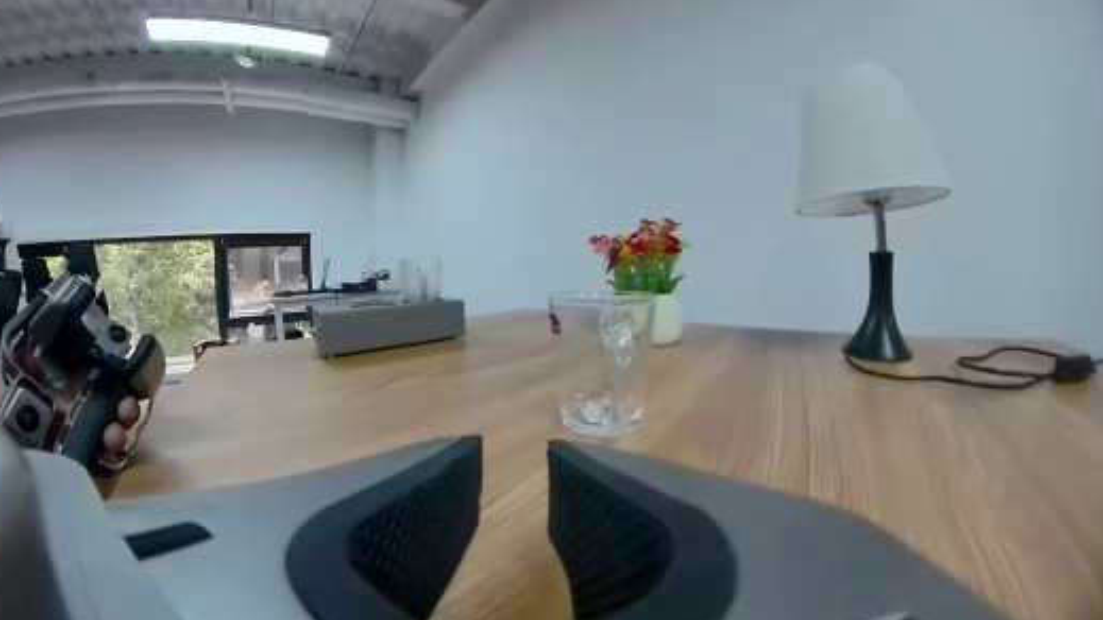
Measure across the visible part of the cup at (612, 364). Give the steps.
Real span ~ 6.3 cm
Edges: (555, 364), (647, 364)
Span in pixels = 647 - 555 = 92 px
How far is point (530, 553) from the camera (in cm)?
11.6
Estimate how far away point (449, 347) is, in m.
0.493
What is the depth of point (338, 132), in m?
3.037
